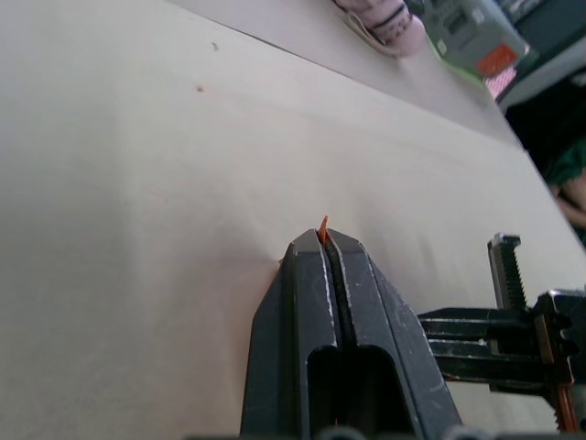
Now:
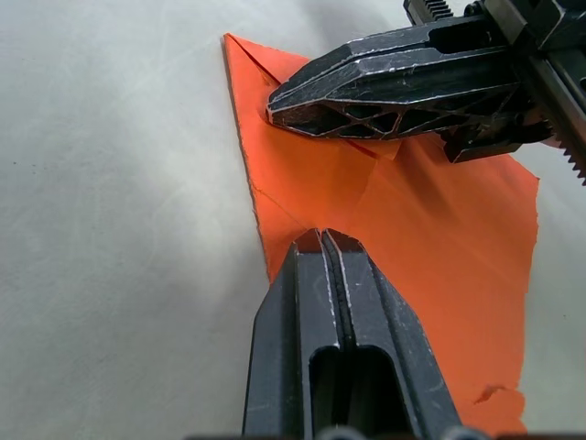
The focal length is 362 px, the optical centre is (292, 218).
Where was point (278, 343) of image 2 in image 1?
on the gripper
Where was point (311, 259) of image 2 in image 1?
on the gripper
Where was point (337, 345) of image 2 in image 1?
on the gripper
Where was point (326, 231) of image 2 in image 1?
on the gripper
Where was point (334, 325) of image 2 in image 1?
on the gripper
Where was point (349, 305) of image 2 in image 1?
on the gripper
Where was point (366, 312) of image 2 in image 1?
on the gripper
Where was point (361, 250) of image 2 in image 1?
on the gripper
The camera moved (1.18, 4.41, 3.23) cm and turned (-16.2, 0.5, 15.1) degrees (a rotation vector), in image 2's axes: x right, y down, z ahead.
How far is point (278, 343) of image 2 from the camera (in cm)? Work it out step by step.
In image 1: it moves with the camera, so can't triangulate
Estimated depth: about 6.0 cm
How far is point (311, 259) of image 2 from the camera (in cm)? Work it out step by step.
In image 1: it moves with the camera, so can't triangulate
Estimated depth: about 7.4 cm
